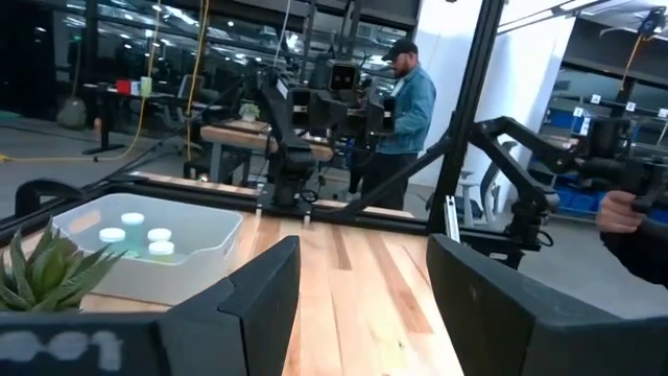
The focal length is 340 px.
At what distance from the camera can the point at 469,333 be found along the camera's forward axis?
79 millimetres

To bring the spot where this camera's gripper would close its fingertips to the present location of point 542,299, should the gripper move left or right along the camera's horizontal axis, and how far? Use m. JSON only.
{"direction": "right", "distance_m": 0.028}

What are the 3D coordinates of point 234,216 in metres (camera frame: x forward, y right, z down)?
(0.504, -0.152, 0.038)

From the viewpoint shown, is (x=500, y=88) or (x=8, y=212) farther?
(x=500, y=88)

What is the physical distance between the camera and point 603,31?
389.7 centimetres

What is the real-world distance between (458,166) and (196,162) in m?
2.108

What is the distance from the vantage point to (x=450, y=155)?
0.768 meters

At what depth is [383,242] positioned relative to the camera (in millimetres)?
713

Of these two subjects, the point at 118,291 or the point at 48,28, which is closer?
the point at 118,291

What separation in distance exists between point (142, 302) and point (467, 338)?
41.1 cm

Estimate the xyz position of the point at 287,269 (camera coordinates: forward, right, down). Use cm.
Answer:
(8.6, -1.2, 2.0)

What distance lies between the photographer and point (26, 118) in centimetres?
400.4

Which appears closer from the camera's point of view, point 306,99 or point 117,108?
point 306,99

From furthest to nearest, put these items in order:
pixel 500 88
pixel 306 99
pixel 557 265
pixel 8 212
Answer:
pixel 500 88 > pixel 557 265 > pixel 8 212 > pixel 306 99

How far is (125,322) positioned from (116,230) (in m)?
0.459

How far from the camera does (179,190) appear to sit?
770 millimetres

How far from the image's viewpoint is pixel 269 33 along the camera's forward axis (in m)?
3.962

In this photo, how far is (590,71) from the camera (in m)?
4.011

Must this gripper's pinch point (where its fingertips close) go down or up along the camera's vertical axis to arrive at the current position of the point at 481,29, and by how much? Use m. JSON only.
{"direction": "up", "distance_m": 0.350}

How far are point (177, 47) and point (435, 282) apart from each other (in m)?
4.488

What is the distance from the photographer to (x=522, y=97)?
143.77 inches

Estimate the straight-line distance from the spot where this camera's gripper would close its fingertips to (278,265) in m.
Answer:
0.037

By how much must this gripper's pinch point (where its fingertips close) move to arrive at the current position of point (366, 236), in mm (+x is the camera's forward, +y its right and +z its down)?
(620, 56, 79)

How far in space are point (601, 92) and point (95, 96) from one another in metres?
5.948

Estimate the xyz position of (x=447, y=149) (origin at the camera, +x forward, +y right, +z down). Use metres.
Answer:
(0.768, 0.252, -0.094)

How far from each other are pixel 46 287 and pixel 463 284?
0.334 meters

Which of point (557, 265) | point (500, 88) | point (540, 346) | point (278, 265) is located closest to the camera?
point (540, 346)
